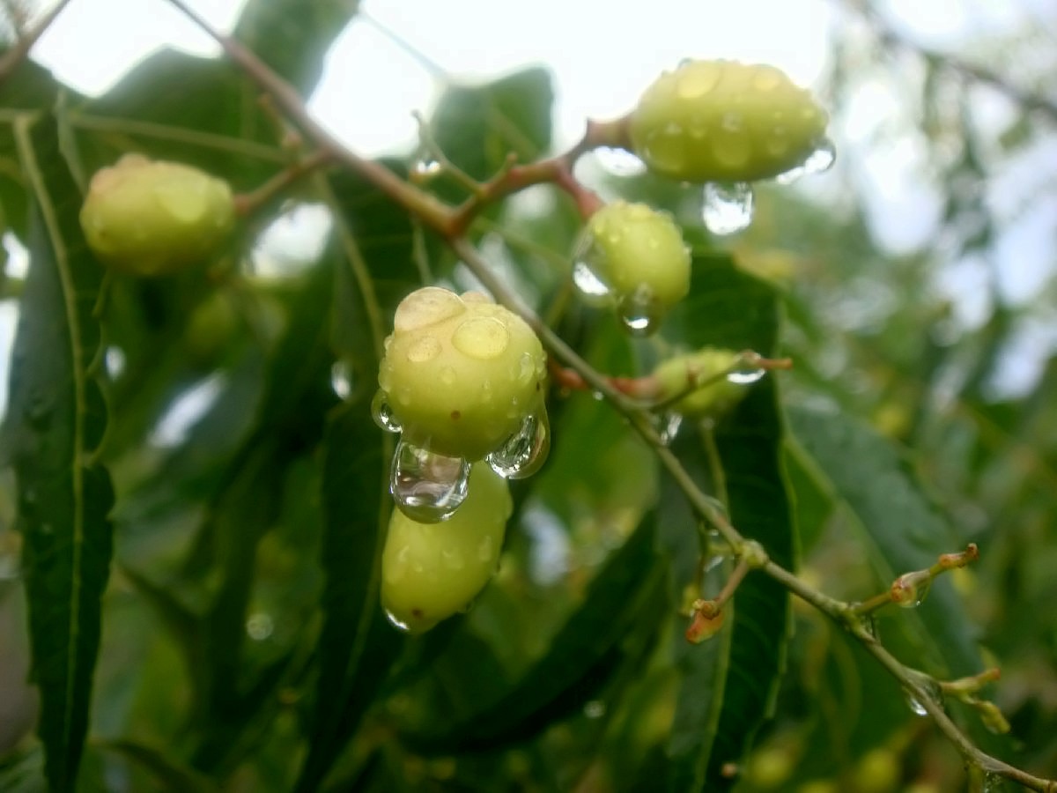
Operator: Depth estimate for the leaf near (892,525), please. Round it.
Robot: Roughly 7 inches from the viewpoint.
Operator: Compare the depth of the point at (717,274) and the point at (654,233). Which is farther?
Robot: The point at (717,274) is more distant.
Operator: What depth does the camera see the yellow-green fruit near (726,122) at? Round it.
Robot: The depth is 5 inches.
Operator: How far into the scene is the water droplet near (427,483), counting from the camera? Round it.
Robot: Somewhere near 4 inches.
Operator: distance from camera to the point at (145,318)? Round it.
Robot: Roughly 8 inches from the viewpoint.
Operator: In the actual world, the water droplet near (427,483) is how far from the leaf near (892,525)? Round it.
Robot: Close to 3 inches.
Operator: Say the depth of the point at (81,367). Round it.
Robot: 5 inches from the camera.
